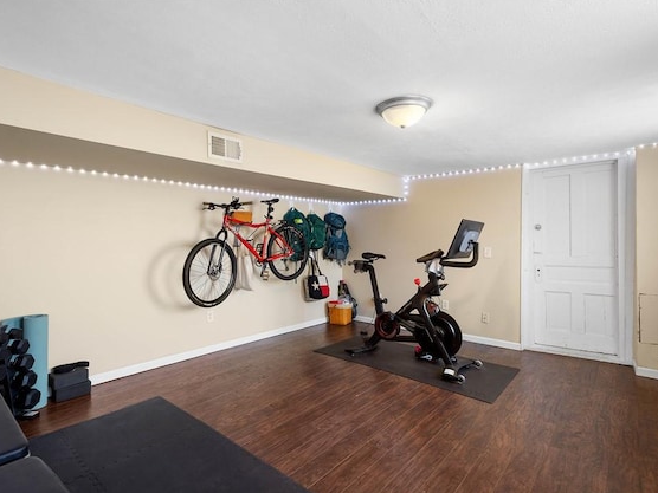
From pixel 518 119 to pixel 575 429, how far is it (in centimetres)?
240

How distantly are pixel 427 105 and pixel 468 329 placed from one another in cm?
339

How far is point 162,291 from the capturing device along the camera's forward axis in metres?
3.83

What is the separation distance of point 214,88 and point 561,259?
4.30 metres

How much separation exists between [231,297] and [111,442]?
233 centimetres

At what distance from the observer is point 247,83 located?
2251 millimetres

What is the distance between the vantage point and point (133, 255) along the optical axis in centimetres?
359

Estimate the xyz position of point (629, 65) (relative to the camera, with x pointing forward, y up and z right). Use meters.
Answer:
(2.10, 1.05, 1.73)

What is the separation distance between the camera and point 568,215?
4318mm

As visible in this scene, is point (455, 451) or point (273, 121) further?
point (273, 121)

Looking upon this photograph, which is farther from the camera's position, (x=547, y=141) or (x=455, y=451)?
(x=547, y=141)

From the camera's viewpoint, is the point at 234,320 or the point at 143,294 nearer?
the point at 143,294

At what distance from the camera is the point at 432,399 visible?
3.05 metres

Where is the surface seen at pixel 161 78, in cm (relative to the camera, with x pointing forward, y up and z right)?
(217, 106, -106)

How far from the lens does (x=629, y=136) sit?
3391 mm

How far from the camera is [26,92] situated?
206 cm

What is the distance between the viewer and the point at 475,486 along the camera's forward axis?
196cm

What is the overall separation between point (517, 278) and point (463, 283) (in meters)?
0.68

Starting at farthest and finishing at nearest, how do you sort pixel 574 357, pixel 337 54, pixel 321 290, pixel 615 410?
1. pixel 321 290
2. pixel 574 357
3. pixel 615 410
4. pixel 337 54

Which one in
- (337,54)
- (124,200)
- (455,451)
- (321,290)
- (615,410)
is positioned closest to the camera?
(337,54)

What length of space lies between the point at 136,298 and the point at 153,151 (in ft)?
5.68

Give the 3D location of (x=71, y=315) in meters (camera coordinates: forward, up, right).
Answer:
(3.16, -0.63, -2.38)

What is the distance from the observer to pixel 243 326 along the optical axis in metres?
4.64
